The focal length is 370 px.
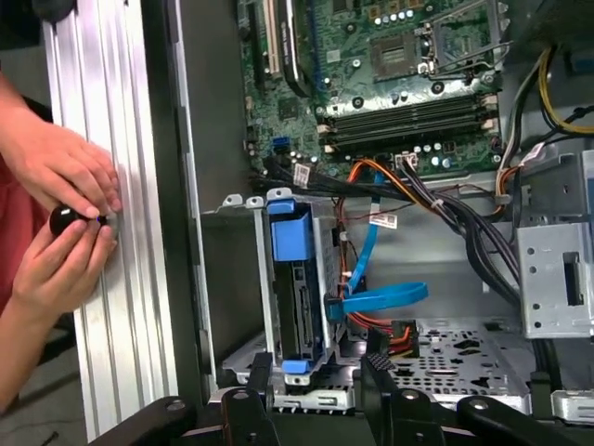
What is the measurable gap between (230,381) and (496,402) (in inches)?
7.33

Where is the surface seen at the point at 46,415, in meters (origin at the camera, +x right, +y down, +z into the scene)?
(-0.876, 0.666, 1.287)

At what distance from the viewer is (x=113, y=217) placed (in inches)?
18.57

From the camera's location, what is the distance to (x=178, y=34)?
251mm

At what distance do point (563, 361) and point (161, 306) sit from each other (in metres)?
0.410

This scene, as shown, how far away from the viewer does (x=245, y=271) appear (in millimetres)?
369

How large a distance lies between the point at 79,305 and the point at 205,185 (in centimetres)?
31.0

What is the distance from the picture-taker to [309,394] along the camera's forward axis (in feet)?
0.758

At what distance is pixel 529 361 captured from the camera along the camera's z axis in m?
0.258

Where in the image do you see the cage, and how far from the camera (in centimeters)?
(327, 243), 26.9 centimeters

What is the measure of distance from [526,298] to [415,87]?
0.229 metres

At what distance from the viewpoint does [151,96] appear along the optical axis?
0.823 ft

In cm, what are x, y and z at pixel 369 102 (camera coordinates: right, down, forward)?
(7.4, -12.3, 36.3)

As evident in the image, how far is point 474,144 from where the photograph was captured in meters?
0.337

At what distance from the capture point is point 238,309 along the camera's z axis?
1.110 ft

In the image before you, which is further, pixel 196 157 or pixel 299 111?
pixel 299 111

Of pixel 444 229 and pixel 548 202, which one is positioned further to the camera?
pixel 444 229

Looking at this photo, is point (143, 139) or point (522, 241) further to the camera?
point (143, 139)
